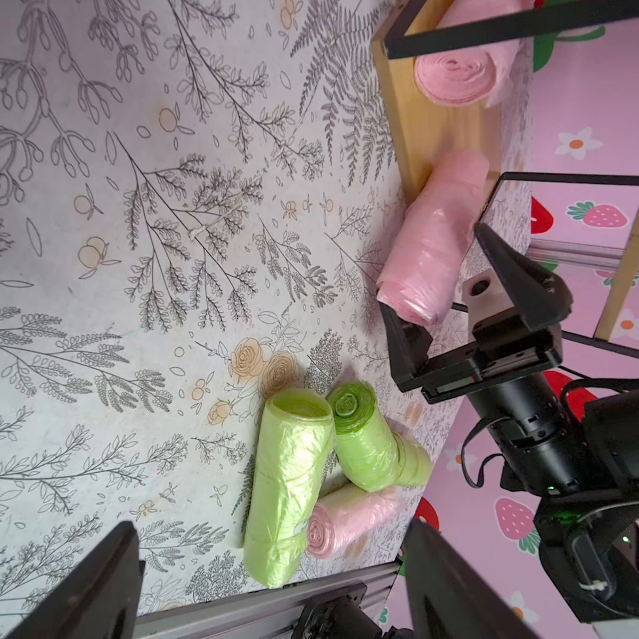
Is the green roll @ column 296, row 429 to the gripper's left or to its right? Right.
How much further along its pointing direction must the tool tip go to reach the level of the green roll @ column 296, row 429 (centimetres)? 12.9 cm.
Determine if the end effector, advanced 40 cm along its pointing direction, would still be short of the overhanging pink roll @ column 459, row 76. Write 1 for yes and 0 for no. 0
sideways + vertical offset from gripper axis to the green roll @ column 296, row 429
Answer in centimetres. 1.2 cm right, then 7.9 cm down.
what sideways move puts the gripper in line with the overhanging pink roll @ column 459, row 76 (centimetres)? 13.7 cm right.
